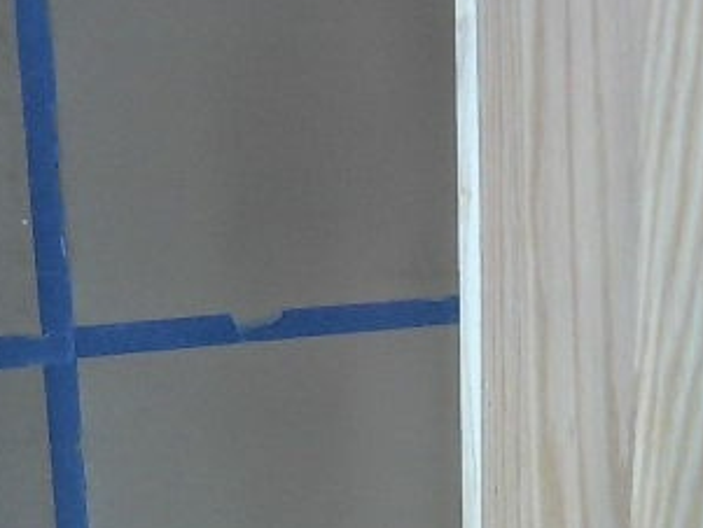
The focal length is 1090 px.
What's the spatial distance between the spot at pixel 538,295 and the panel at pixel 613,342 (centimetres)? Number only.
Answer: 4.2
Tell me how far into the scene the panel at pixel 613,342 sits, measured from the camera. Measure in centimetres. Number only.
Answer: 28.0
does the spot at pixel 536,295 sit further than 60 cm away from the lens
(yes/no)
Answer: No.
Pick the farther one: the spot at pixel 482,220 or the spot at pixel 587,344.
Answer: spot at pixel 482,220
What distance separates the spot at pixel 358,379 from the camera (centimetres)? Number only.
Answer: 36.3
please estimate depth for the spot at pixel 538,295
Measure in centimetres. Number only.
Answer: 31.9
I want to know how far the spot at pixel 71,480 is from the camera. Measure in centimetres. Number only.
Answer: 33.7
